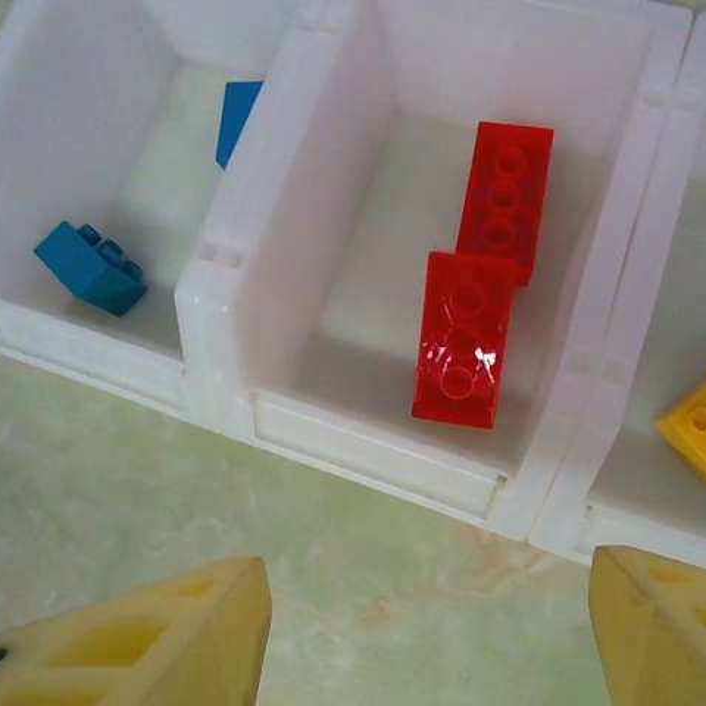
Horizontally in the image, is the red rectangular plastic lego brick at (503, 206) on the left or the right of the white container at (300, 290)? Right
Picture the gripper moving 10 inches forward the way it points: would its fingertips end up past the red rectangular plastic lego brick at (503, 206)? Yes
